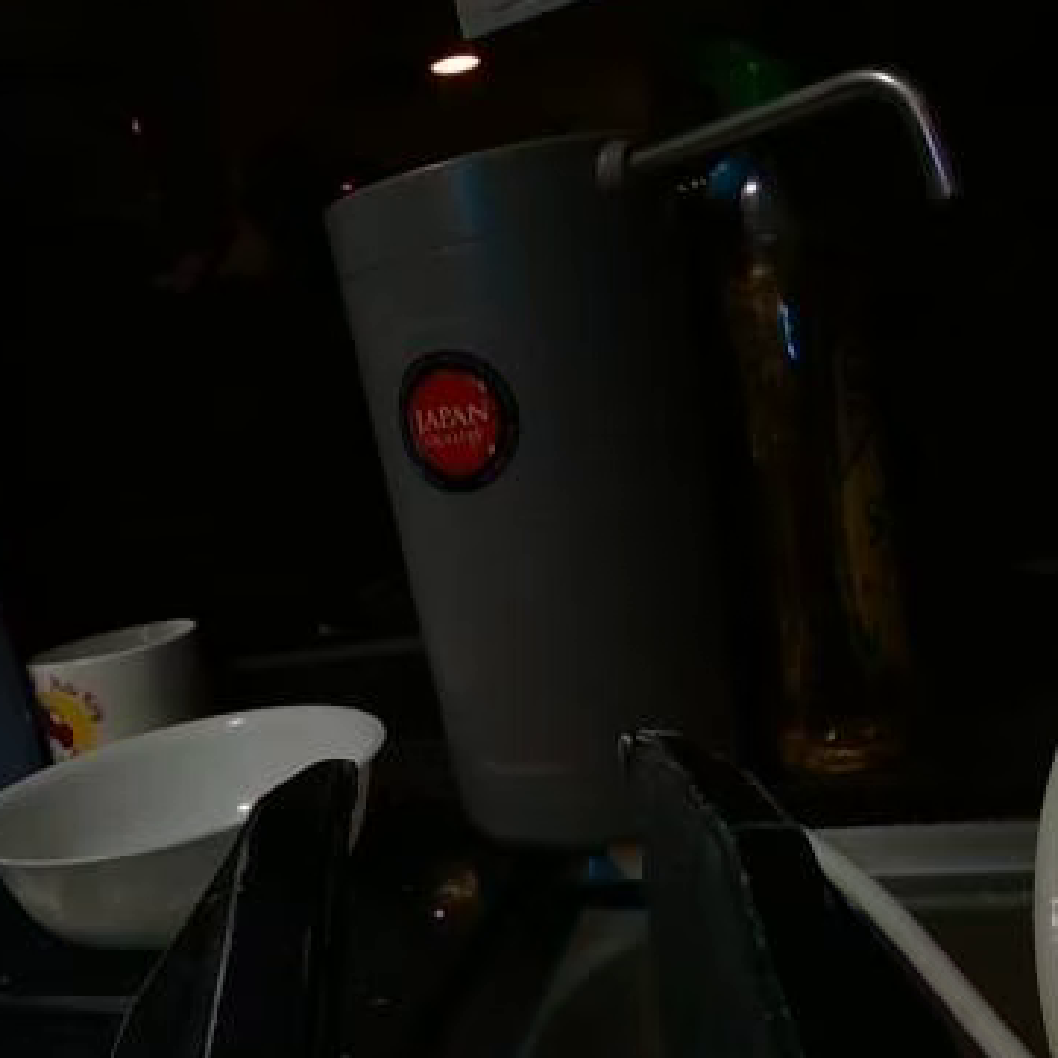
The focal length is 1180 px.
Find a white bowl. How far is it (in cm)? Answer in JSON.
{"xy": [145, 819], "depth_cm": 50.1}
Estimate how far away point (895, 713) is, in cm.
45.7
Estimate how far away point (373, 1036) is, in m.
0.336
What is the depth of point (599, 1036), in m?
0.388
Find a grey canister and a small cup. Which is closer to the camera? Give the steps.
Grey canister: pixel (540, 423), depth ≈ 40.3 cm
Small cup: pixel (124, 681), depth ≈ 56.9 cm
Compare the depths: 40.3 < 56.9
Closer to the camera: grey canister
